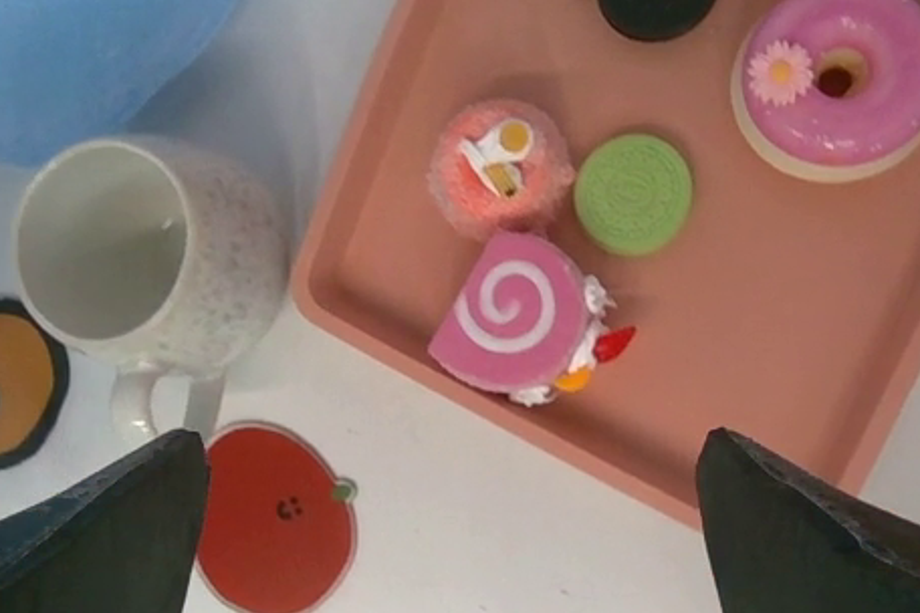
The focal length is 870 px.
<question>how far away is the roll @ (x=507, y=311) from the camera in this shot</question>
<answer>about 31.6 cm</answer>
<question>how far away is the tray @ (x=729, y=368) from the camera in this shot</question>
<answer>about 33.1 cm</answer>
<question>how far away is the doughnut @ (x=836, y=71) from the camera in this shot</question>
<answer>about 31.0 cm</answer>
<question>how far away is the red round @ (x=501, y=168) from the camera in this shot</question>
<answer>about 32.0 cm</answer>
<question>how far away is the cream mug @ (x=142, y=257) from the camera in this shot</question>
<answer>about 36.2 cm</answer>
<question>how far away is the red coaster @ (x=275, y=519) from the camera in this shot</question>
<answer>about 38.7 cm</answer>
